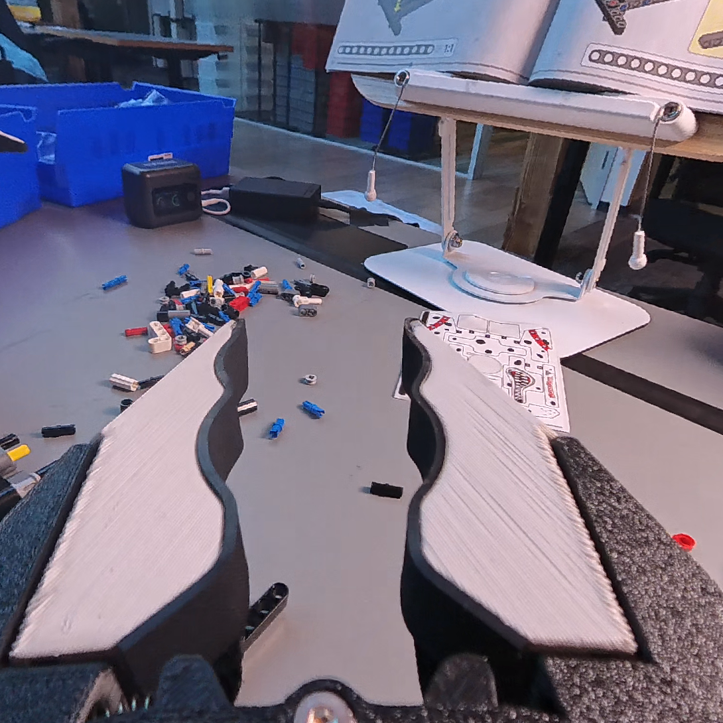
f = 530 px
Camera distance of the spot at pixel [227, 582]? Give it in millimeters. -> 69 millimeters
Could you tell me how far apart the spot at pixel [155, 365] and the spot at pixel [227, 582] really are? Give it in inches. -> 11.8 inches
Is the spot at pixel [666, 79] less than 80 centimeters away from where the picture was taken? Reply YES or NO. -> YES
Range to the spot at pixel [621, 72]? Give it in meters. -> 0.350 meters
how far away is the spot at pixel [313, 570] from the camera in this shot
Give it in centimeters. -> 22.2 centimeters
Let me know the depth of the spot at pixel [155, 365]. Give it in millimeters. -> 344 millimeters
